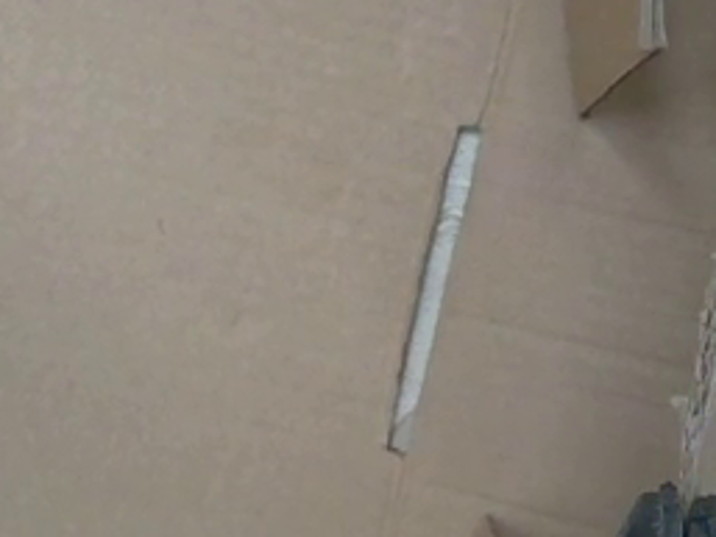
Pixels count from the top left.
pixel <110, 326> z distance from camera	22 centimetres
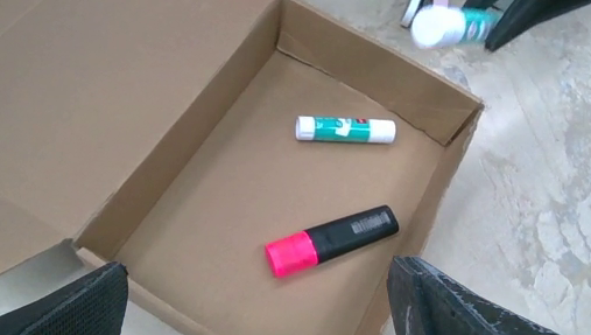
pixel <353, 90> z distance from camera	46 centimetres
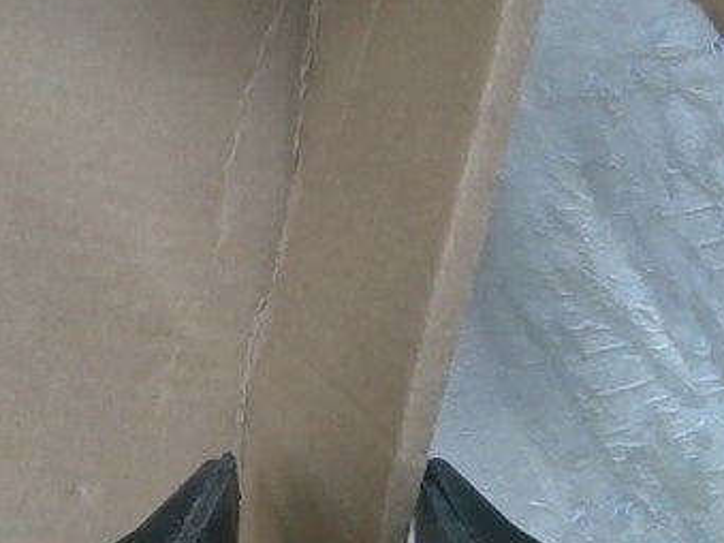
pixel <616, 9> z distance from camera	18 centimetres
